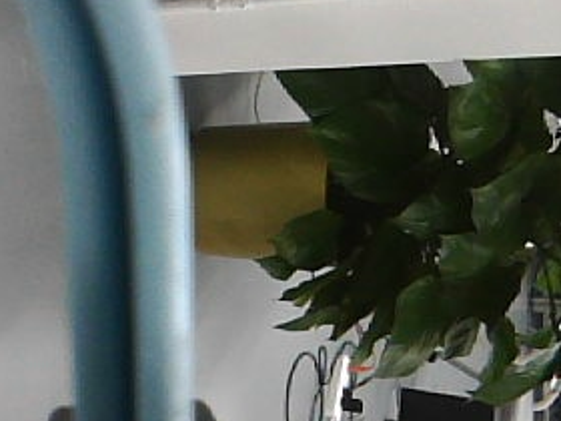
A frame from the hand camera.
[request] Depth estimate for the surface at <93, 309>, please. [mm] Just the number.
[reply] 79
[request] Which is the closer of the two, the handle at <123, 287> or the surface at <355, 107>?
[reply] handle at <123, 287>
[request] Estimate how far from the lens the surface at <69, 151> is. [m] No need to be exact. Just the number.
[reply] 0.08
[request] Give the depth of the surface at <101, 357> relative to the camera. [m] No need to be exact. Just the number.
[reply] 0.08
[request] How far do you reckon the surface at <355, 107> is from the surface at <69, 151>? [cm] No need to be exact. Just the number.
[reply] 162
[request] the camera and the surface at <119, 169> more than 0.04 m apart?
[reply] yes
